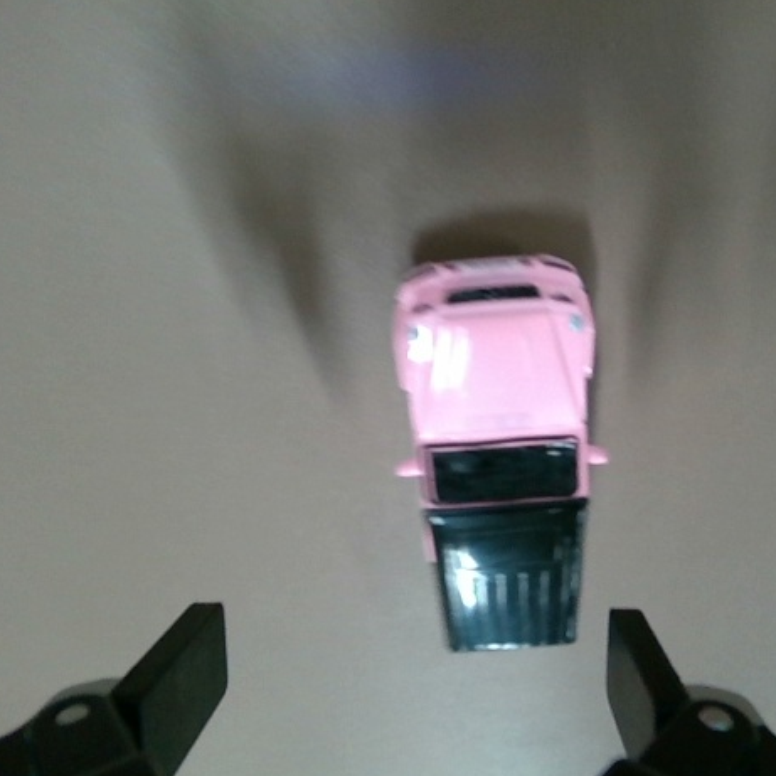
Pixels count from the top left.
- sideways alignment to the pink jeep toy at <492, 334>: 1.7 centimetres to the right
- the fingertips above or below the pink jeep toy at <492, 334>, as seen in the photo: below
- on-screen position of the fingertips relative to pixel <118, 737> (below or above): above
